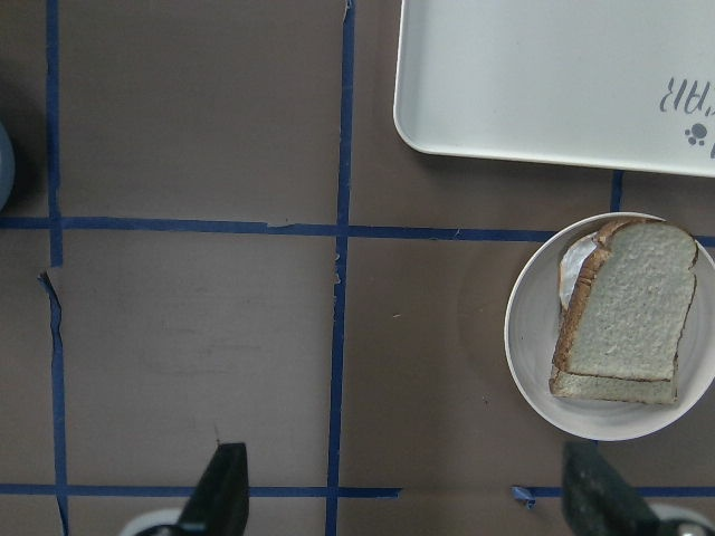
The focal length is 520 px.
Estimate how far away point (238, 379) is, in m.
0.455
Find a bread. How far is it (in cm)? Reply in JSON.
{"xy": [631, 296], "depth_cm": 42.2}
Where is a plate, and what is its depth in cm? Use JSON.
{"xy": [532, 309], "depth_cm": 46.0}
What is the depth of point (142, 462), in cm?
45.9
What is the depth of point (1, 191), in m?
0.397
